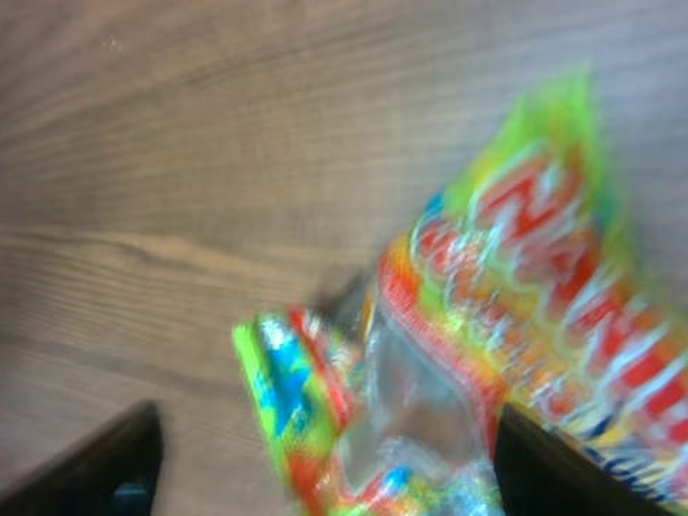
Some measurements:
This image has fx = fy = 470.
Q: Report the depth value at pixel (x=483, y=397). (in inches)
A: Approx. 5.5in.
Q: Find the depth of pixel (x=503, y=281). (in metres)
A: Approx. 0.129m.
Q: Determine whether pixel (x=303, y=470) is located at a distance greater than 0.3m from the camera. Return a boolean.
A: False
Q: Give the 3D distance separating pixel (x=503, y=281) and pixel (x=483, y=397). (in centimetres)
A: Approx. 3.7cm.
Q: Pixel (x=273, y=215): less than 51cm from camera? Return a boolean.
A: True
